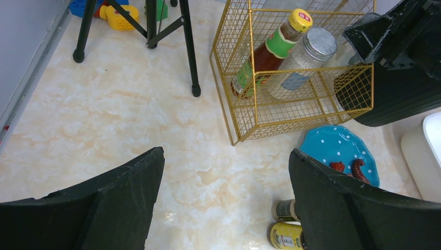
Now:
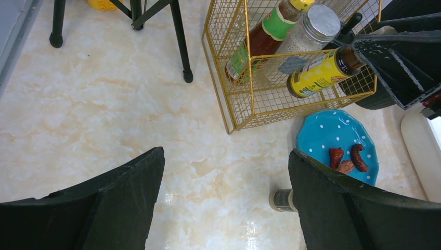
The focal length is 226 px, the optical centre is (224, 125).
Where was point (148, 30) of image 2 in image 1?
[161, 49]
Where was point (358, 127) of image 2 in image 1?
[358, 143]
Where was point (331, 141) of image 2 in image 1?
[332, 155]
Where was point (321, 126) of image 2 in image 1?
[322, 141]
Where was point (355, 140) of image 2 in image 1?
[356, 156]
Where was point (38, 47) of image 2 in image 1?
[62, 61]
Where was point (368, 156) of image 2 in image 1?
[369, 171]
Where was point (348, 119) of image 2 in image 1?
[348, 135]
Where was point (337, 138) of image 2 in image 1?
[338, 153]
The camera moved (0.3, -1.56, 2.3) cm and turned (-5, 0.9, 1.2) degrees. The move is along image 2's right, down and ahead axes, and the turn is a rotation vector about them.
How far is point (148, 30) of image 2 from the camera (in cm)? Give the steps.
In image 1: (161, 49)
Lens distortion: small
With the camera's turn undone = (161, 49) rotated by (5, -0.9, -1.2) degrees = (153, 27)
Shift in x = 153 - 148 = 5 px, too small to triangulate
Depth ~ 44.8 cm
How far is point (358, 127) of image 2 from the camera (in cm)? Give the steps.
In image 1: (358, 143)
Lens distortion: small
With the camera's turn undone = (358, 143) rotated by (5, -0.9, -1.2) degrees = (353, 120)
Shift in y = 120 - 127 = -7 px, too small to triangulate
Depth ~ 49.9 cm
